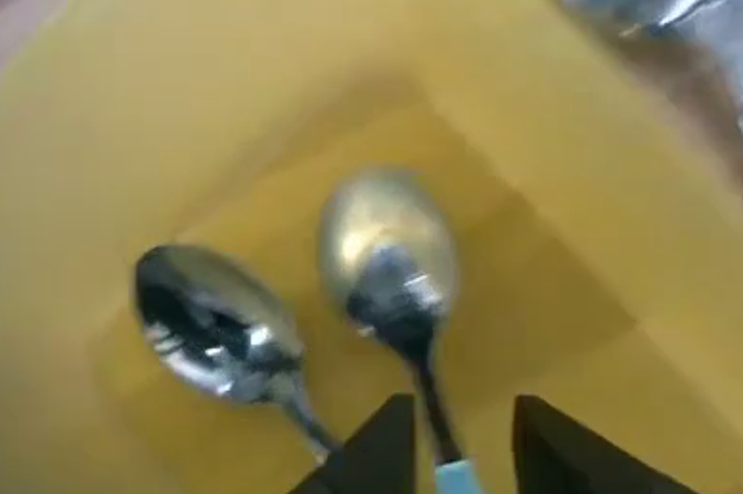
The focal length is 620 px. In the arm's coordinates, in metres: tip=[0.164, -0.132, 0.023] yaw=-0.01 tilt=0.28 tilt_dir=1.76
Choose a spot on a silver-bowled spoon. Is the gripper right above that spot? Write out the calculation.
Silver-bowled spoon: pixel (403, 290)
Going straight down, the gripper lands at: (462, 381)
Gap right in the image ≈ -0.012 m
Gap up in the image ≈ 0.022 m
Image right, in the arm's axes = (cos(yaw), sin(yaw)) = (cos(-0.01), sin(-0.01)) = (1.000, -0.010)
Image up, in the arm's axes = (-sin(yaw), cos(yaw)) = (0.010, 1.000)
Move = gap right × image right + gap up × image up = -0.012 × (1.000, -0.010) + 0.022 × (0.010, 1.000) = (-0.012, 0.022) m
Goal = tip + move = (0.164, -0.132) + (-0.012, 0.022) = (0.152, -0.110) m
Distance to move = √((-0.012)² + 0.022²) = 0.025 m
Lined up (within 0.02 m)? 0.025 ≥ 0.02, so no
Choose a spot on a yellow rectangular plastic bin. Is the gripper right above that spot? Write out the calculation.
Yellow rectangular plastic bin: pixel (20, 326)
Going straight down, the gripper lands at: (462, 381)
Gap right in the image ≈ -0.108 m
Gap up in the image ≈ 0.012 m
Image right, in the arm's axes = (cos(yaw), sin(yaw)) = (cos(-0.01), sin(-0.01)) = (1.000, -0.010)
Image up, in the arm's axes = (-sin(yaw), cos(yaw)) = (0.010, 1.000)
Move = gap right × image right + gap up × image up = -0.108 × (1.000, -0.010) + 0.012 × (0.010, 1.000) = (-0.108, 0.013) m
Goal = tip + move = (0.164, -0.132) + (-0.108, 0.013) = (0.056, -0.119) m
Distance to move = √((-0.108)² + 0.013²) = 0.109 m
Lined up (within 0.02 m)? 0.109 ≥ 0.02, so no
